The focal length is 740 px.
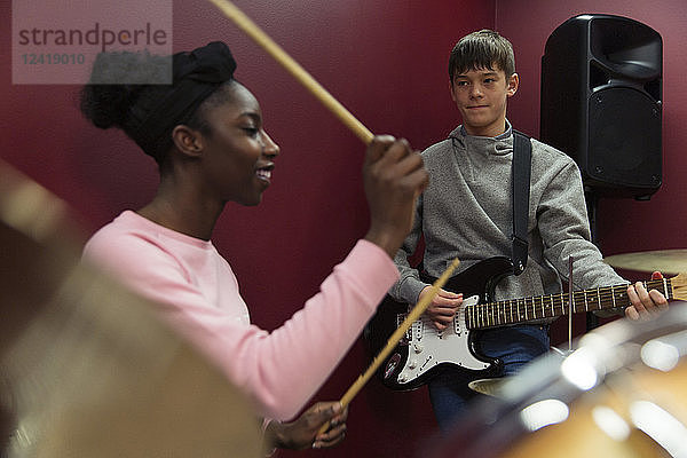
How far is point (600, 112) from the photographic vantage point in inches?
83.3

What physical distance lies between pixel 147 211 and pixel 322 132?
0.91 metres

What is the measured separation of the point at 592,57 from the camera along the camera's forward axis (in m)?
2.12

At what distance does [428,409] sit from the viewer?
225 centimetres

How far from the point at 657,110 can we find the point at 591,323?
2.19ft

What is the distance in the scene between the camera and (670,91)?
8.07ft

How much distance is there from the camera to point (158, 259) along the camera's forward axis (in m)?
0.85

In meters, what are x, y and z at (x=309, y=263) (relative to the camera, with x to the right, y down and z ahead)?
(-0.08, 0.09, 1.86)

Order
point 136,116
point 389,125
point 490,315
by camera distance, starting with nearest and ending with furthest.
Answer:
point 136,116 < point 490,315 < point 389,125

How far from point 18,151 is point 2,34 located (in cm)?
19

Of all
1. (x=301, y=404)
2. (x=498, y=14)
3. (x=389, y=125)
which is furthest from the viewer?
(x=498, y=14)

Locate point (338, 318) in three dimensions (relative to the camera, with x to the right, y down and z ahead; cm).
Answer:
(-1, 9, 73)

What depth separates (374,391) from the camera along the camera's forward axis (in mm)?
2041

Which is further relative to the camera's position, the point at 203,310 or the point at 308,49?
the point at 308,49

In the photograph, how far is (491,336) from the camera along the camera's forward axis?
1.72m

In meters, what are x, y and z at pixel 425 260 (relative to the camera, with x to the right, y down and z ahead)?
(0.21, 0.08, 1.87)

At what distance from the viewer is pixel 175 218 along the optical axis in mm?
1011

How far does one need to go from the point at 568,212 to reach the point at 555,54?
0.72 meters

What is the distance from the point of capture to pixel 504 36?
2703 millimetres

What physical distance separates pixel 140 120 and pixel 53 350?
68cm

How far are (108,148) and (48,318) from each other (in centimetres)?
103

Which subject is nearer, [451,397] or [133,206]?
[133,206]

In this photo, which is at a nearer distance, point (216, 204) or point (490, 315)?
point (216, 204)
